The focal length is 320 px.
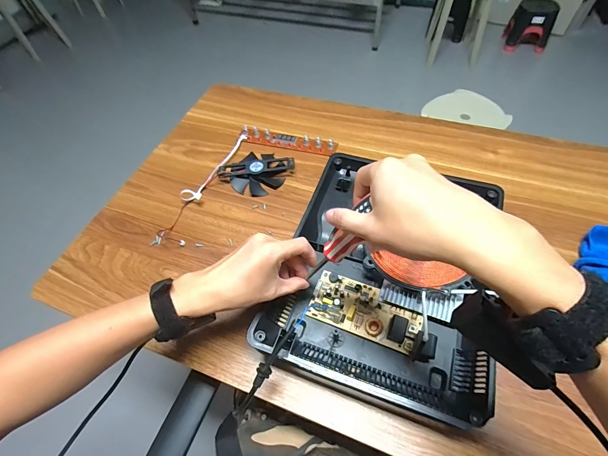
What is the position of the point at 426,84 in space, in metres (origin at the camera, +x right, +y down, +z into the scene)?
(0.917, -1.068, 2.386)

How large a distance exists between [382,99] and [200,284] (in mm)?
2501

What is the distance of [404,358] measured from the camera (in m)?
0.398

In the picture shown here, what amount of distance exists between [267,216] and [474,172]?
386 millimetres

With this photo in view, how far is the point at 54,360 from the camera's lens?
28.9cm

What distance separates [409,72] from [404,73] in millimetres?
32

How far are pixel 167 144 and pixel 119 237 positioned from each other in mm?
231

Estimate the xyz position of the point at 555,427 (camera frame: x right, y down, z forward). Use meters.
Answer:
(0.283, 0.225, 0.359)

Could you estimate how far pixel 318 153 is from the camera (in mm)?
631

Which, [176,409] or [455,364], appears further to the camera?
[176,409]

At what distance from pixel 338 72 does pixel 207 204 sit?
2315 mm

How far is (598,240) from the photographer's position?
1.544 ft

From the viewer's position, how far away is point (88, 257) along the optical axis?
535 millimetres

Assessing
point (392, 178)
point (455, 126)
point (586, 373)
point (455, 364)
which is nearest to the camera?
point (586, 373)

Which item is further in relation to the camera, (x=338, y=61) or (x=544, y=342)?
(x=338, y=61)

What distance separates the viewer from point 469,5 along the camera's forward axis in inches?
87.21

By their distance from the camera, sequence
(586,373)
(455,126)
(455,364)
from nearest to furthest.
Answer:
1. (586,373)
2. (455,364)
3. (455,126)

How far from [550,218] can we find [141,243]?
680mm

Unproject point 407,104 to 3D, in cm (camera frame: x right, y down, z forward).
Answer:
(78.5, -94.2, 243.3)

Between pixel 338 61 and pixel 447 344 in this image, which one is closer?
pixel 447 344

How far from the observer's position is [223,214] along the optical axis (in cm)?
56.1

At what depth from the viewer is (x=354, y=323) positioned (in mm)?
415

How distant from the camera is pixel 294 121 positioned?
0.701m
